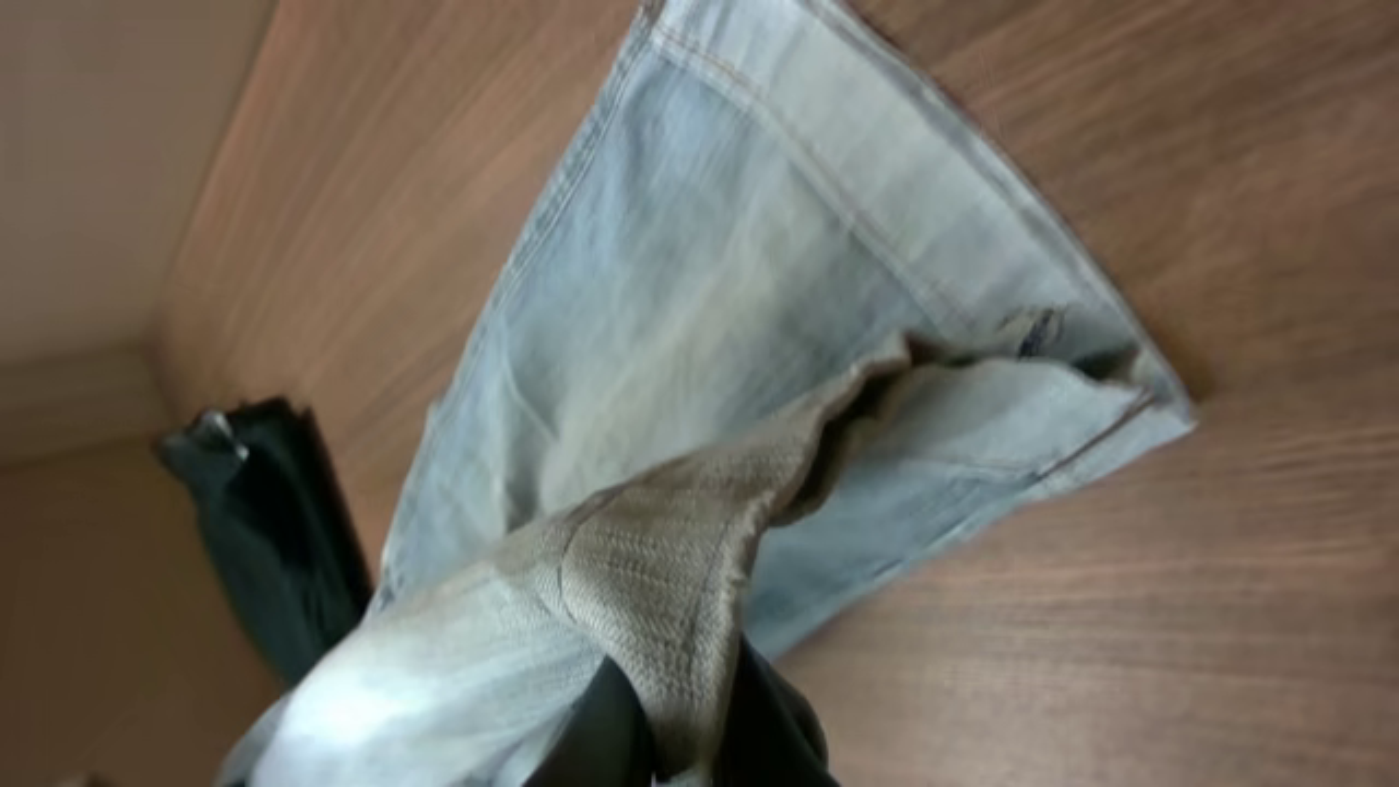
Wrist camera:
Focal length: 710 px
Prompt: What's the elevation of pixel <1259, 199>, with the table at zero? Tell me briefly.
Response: Its height is 0.000 m.

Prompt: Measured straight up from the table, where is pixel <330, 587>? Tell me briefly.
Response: Its height is 0.021 m.

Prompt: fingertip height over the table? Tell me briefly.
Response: The tips are 0.137 m up.

